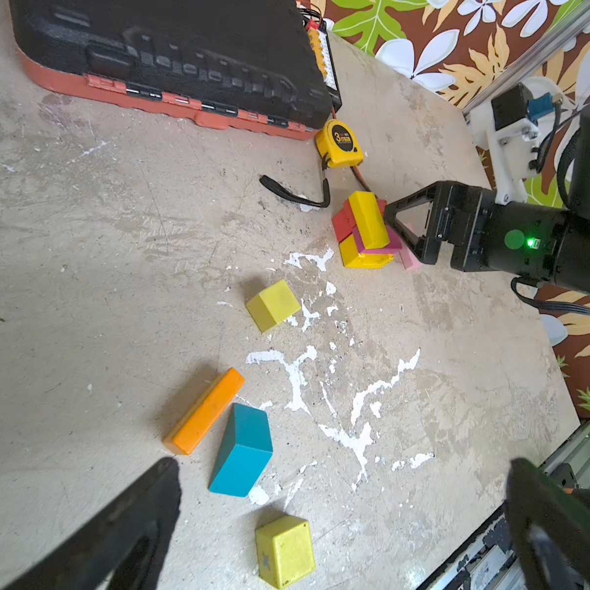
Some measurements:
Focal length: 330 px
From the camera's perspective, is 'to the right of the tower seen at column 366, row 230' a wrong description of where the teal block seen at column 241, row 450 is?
yes
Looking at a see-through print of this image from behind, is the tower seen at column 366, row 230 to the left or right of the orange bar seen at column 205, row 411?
left
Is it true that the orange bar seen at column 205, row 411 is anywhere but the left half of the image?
no
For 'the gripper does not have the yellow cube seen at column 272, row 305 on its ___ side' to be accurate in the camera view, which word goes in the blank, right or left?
right
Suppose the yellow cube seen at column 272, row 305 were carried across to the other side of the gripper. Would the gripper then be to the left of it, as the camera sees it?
yes
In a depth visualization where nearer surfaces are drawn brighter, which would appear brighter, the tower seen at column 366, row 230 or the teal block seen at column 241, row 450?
the teal block
